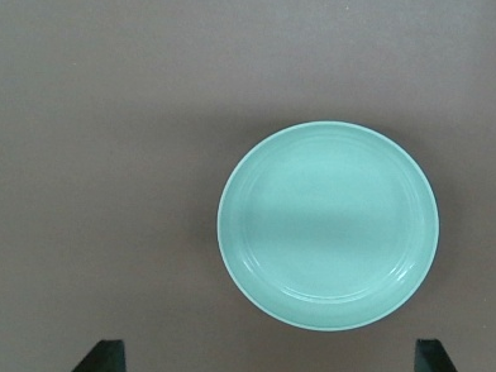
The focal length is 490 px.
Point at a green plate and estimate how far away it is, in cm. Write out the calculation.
Pixel: (328, 219)
Edges: (218, 225), (438, 225)
Span in pixels = 438 - 218 = 220 px
Actual span ≈ 19.7 cm
Distance = focal length × actual span / span in pixels = 490 × 19.7 / 220 = 43.9 cm
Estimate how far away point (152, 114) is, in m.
0.45
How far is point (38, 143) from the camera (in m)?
0.46
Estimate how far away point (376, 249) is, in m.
0.46
